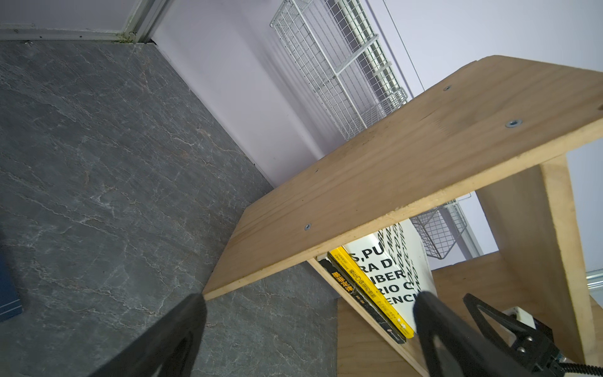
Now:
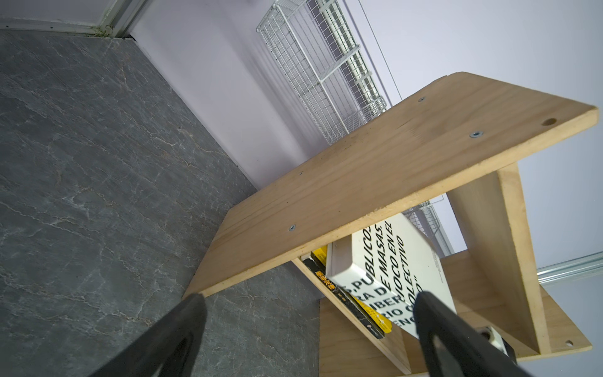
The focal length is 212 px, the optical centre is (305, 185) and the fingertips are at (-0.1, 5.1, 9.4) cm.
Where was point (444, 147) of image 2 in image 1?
[475, 139]
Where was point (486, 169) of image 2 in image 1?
[526, 163]
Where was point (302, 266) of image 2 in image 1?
[318, 267]
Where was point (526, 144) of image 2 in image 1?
[577, 133]
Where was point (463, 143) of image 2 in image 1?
[497, 134]
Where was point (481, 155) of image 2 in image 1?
[520, 146]
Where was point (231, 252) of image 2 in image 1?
[247, 250]
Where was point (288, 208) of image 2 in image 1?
[304, 207]
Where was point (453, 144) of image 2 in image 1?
[485, 135]
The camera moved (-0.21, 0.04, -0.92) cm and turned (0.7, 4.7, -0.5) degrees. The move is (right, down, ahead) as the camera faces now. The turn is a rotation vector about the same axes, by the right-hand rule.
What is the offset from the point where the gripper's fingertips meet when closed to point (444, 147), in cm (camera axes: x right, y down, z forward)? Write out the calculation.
Match in image 1: (475, 139)
Lens distortion: small
With the camera's turn undone = (475, 139) rotated by (-0.7, -4.7, 0.5) degrees = (448, 146)
Parallax in x = 448 - 444 = 4 px, too small to triangulate
Depth ≈ 21.0 cm
Right of the camera ≈ 13.8 cm
Down from the camera ≈ -3.5 cm
From the fingertips = (right, down, depth) - fingertips = (13.8, -3.5, 21.0) - (-0.1, 5.1, 9.4) = (13.9, -8.6, 11.6) cm
Between the fingers? no
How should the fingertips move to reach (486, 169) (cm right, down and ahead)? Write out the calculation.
Match in image 1: (526, 163)
Lens distortion: small
With the camera's turn undone = (526, 163) rotated by (-0.7, -4.7, 0.5) degrees = (492, 169)
Parallax in x = 492 - 486 = 6 px, too small to triangulate
Depth ≈ 17.6 cm
Right of the camera = (x - centre x) * depth / focal length = (486 - 305) * 17.6 / 212 = 15.0 cm
Down from the camera = (y - centre y) * depth / focal length = (169 - 185) * 17.6 / 212 = -1.3 cm
From the fingertips = (right, down, depth) - fingertips = (15.0, -1.3, 17.6) - (-0.1, 5.1, 9.4) = (15.1, -6.4, 8.2) cm
Between the fingers? no
